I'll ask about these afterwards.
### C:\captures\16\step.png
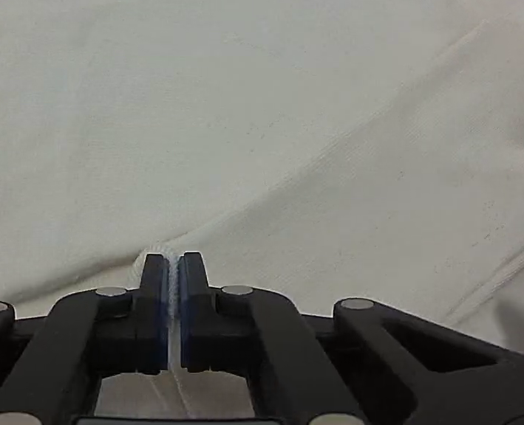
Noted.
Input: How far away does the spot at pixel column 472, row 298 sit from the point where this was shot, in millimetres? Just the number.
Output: 213
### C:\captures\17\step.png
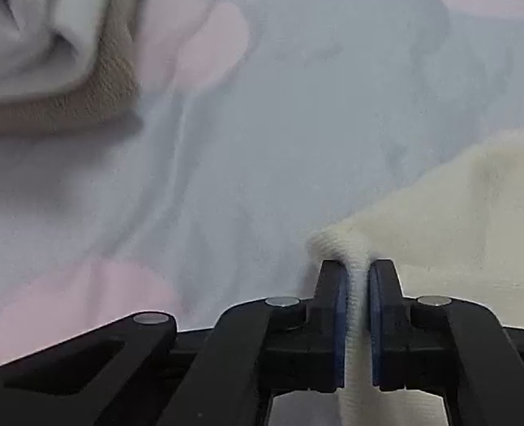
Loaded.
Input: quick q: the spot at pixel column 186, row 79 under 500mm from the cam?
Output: Yep
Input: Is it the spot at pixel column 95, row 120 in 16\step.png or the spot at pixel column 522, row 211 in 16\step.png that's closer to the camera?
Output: spot at pixel column 95, row 120 in 16\step.png
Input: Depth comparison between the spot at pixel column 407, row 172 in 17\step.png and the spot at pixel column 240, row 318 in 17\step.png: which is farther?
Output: spot at pixel column 407, row 172 in 17\step.png
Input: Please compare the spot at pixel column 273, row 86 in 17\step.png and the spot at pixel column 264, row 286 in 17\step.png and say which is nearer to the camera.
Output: spot at pixel column 264, row 286 in 17\step.png
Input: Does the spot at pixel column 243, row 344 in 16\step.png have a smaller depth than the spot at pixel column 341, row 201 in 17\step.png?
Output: Yep
